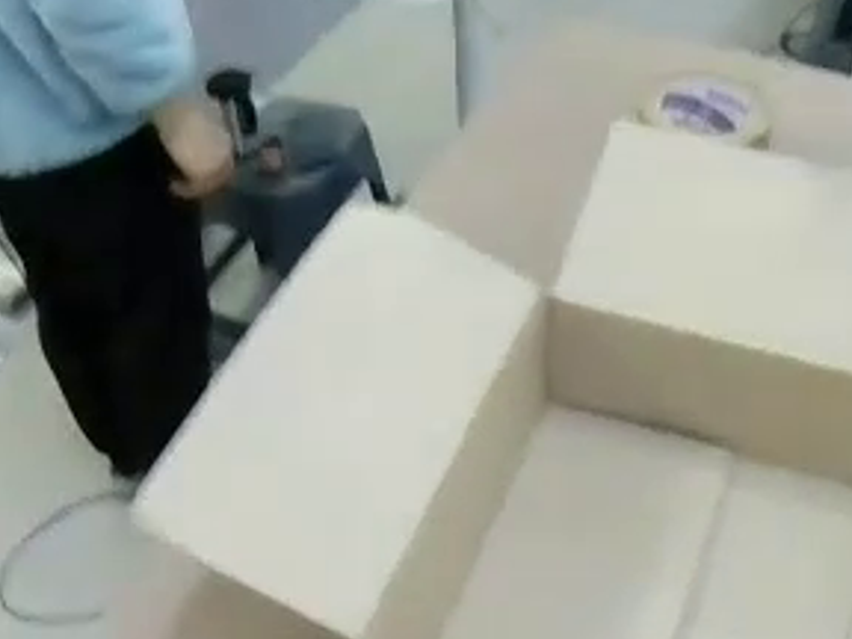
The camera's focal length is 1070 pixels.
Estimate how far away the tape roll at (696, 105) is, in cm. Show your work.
True size ≈ 9.7 cm
Edges: (653, 95), (769, 122)
Size in the image = √((769 - 653)² + (122 - 95)²) = 119 px
Distance = focal length · true size / size in the image = 1070 · 9.7 / 119 = 87.2 cm
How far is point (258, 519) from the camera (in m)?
0.478
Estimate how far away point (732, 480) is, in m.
0.653
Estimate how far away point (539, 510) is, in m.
0.637
